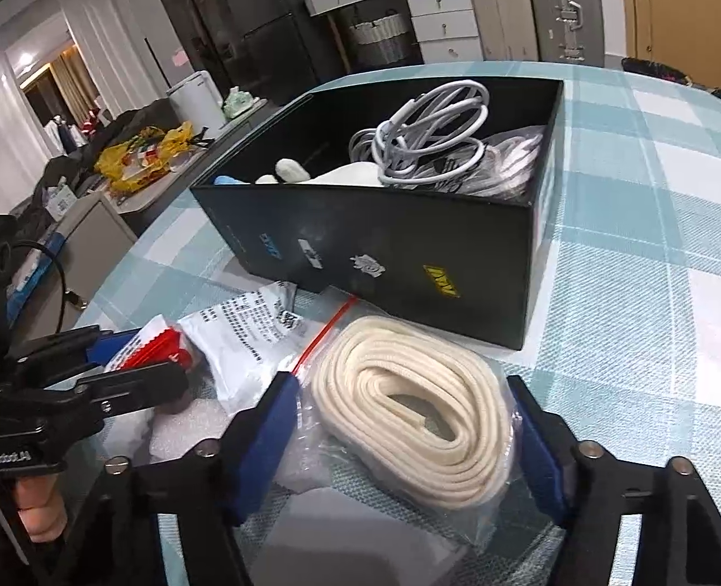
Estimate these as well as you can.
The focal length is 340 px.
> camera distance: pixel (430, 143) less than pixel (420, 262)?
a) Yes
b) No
b) No
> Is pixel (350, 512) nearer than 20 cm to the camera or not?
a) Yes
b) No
a) Yes
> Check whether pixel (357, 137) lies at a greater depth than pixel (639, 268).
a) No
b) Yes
b) Yes
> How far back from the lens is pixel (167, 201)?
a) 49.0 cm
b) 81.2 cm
b) 81.2 cm
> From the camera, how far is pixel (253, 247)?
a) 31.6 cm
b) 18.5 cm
b) 18.5 cm
